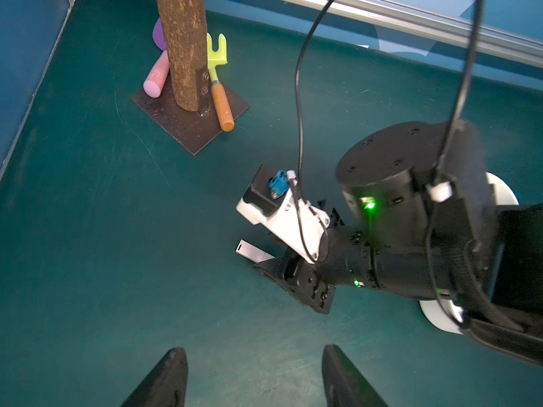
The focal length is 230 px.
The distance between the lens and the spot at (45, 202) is 28.1cm.
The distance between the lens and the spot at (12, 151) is 29.3cm.
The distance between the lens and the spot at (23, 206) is 27.4cm.
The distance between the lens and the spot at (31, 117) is 31.3cm.
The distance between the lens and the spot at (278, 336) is 29.5cm.
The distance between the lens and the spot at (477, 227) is 13.7cm.
